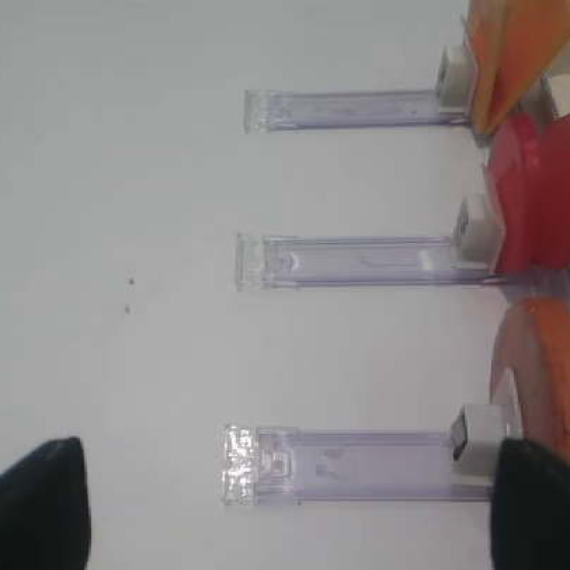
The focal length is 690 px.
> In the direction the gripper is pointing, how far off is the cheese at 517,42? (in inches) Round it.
Around 14 inches
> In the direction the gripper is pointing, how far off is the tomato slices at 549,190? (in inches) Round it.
Around 9 inches
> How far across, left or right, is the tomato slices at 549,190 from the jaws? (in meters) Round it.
0.13 meters to the right
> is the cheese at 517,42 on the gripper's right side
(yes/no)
Yes
